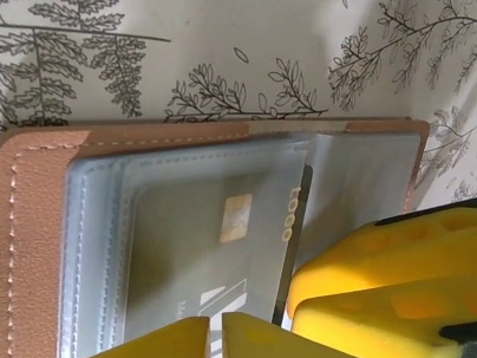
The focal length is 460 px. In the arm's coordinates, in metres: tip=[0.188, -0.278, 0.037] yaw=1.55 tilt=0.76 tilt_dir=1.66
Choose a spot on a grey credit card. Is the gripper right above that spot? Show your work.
Grey credit card: pixel (193, 227)
Where the gripper would land: (163, 298)
Offset right in the image ≈ 0.010 m
Offset up in the image ≈ 0.015 m
Image right, in the arm's axes = (cos(yaw), sin(yaw)) = (cos(1.55), sin(1.55)) = (0.021, 1.000)
Image up, in the arm's axes = (-sin(yaw), cos(yaw)) = (-1.000, 0.021)
Move = offset right × image right + offset up × image up = 0.010 × (0.021, 1.000) + 0.015 × (-1.000, 0.021) = (-0.015, 0.010) m
Target = tip + move = (0.188, -0.278) + (-0.015, 0.010) = (0.173, -0.268) m
Length of the move = √((-0.015)² + 0.010²) = 0.018 m
Lined up (within 0.02 m)? 0.018 < 0.02, so yes
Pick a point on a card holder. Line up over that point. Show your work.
Card holder: pixel (21, 239)
Where the gripper would land: (163, 298)
Offset right in the image ≈ -0.028 m
Offset up in the image ≈ 0.026 m
Image right, in the arm's axes = (cos(yaw), sin(yaw)) = (cos(1.55), sin(1.55)) = (0.021, 1.000)
Image up, in the arm's axes = (-sin(yaw), cos(yaw)) = (-1.000, 0.021)
Move = offset right × image right + offset up × image up = -0.028 × (0.021, 1.000) + 0.026 × (-1.000, 0.021) = (-0.027, -0.027) m
Target = tip + move = (0.188, -0.278) + (-0.027, -0.027) = (0.161, -0.305) m
Length of the move = √((-0.027)² + (-0.027)²) = 0.038 m
Lined up before moving (within 0.02 m)? 0.038 ≥ 0.02, so no
